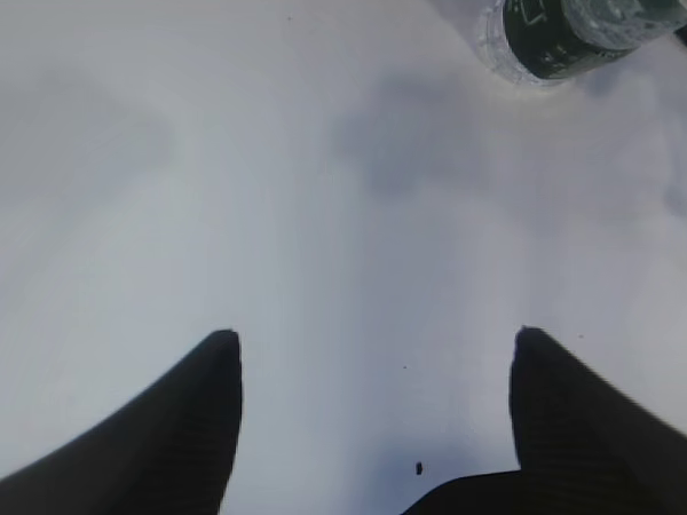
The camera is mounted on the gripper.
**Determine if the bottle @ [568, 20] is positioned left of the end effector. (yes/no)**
no

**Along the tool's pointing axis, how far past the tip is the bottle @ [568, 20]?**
roughly 160 millimetres

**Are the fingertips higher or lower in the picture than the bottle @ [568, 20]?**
lower

